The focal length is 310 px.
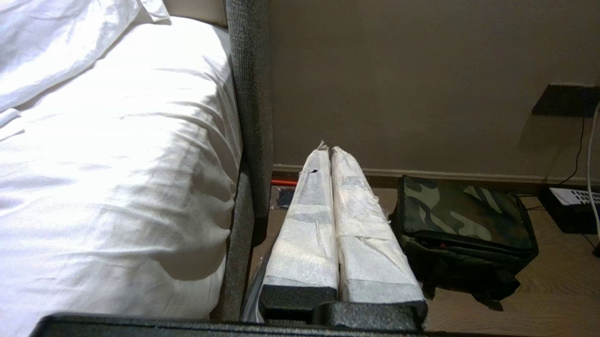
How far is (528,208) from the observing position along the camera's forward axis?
1.019 metres

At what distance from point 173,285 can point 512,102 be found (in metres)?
0.945

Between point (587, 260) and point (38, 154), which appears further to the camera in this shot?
point (587, 260)

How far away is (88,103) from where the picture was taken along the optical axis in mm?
342

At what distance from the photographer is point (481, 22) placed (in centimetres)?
69.7

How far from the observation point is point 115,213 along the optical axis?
244mm

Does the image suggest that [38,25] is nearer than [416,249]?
Yes

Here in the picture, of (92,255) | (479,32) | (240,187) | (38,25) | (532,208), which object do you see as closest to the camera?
(92,255)

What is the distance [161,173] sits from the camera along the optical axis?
299 mm

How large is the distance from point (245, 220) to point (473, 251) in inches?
21.31

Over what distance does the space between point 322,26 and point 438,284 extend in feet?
2.386

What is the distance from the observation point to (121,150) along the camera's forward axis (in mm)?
296

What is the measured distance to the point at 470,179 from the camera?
3.403ft

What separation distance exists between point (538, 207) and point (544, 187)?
0.237 feet

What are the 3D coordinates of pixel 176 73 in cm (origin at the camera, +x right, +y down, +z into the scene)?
(-17.1, -13.8, 42.2)

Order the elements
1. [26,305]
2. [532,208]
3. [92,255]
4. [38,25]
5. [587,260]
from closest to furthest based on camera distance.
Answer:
1. [26,305]
2. [92,255]
3. [38,25]
4. [587,260]
5. [532,208]

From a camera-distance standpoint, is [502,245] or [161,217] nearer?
[161,217]

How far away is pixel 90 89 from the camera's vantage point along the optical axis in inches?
14.24

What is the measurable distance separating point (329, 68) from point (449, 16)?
295 mm

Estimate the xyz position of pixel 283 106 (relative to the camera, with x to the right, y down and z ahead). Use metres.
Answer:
(-0.045, -0.189, 0.870)

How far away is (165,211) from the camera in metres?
0.283

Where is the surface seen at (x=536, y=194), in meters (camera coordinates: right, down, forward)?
(0.833, 0.078, 1.056)

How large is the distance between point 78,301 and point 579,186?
4.603ft
